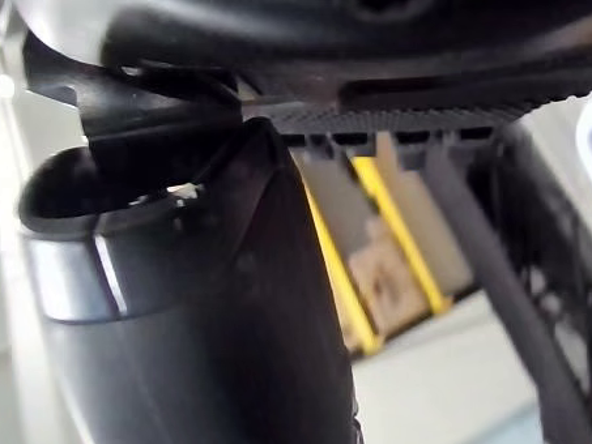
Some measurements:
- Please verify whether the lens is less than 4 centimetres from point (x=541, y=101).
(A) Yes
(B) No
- (B)
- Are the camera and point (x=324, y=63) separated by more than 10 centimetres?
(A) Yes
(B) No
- (B)
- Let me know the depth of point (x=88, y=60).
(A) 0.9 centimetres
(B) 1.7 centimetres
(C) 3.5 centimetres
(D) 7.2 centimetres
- (D)
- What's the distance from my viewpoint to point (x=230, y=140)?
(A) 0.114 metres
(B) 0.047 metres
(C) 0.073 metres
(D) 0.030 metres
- (C)
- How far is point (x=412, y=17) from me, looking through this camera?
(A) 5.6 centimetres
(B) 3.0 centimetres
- (A)
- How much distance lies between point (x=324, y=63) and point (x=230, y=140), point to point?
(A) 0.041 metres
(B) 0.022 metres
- (B)
